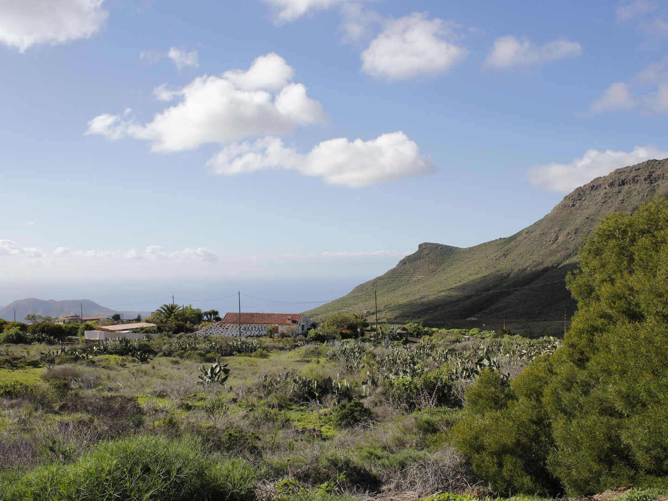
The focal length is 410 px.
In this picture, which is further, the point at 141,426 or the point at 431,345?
the point at 431,345

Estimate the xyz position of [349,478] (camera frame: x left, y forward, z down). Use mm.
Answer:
(-277, 7142, 3999)

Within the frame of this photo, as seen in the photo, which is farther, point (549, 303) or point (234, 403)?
point (549, 303)

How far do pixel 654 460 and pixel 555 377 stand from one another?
2388 millimetres

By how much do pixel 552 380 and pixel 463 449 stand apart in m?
2.25

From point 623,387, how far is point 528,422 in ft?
6.43

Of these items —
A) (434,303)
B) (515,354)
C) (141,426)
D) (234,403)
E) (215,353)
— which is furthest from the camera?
(434,303)

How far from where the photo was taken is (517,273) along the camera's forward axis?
212 feet

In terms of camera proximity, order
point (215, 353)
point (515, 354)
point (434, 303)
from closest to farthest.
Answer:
1. point (515, 354)
2. point (215, 353)
3. point (434, 303)

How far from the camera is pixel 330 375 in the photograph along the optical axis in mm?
15605

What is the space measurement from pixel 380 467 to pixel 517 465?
2.40 metres

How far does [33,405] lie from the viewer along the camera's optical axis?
9.91 metres

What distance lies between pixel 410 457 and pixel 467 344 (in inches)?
856

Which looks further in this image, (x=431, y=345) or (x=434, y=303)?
(x=434, y=303)

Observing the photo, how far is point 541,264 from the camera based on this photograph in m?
63.3

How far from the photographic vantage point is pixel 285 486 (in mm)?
6214

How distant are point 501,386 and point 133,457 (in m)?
8.13

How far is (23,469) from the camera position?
5528 millimetres

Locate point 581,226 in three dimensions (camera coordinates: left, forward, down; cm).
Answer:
(-4091, 6653, -392)

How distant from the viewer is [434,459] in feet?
24.8

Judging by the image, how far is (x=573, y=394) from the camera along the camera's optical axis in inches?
288

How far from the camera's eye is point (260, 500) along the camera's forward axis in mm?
5638

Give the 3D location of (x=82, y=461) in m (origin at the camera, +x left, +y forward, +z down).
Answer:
(2.84, 4.66, 2.39)
